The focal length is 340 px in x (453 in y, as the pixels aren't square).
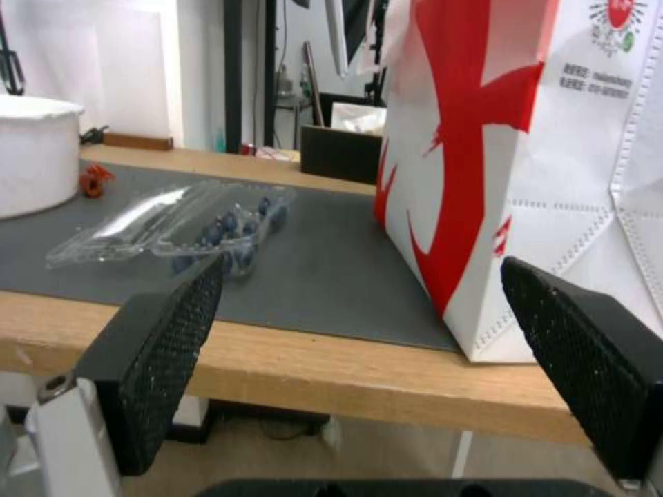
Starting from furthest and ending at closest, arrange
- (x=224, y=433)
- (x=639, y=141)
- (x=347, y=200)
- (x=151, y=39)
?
(x=224, y=433), (x=151, y=39), (x=347, y=200), (x=639, y=141)

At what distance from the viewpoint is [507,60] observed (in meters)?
0.215

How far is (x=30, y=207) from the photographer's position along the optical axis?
40.2 cm

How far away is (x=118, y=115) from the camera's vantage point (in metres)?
0.811

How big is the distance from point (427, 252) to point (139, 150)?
768 mm

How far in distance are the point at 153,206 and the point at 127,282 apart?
0.099m

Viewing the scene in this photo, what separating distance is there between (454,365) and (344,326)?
9.0 cm

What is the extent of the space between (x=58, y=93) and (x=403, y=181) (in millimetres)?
936

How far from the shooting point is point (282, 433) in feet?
3.920

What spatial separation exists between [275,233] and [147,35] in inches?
22.75

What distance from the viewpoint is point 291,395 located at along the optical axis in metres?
0.237

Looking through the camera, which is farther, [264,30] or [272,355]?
[264,30]

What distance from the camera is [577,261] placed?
24.4 cm

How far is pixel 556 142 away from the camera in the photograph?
216mm

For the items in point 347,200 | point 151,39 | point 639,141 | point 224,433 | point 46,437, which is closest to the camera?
point 46,437

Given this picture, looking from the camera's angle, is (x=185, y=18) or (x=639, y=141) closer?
(x=639, y=141)

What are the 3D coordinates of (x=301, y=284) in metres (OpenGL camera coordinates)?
(-0.031, -0.024, -0.340)

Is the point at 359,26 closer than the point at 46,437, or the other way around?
the point at 46,437

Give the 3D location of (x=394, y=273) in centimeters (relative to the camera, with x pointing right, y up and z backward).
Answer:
(7.0, -1.8, -37.7)

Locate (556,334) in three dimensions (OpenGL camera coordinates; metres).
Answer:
(0.062, -0.017, -0.091)

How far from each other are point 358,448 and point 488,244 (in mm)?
1083

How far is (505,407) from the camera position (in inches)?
8.99

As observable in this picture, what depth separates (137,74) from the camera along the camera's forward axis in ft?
2.552
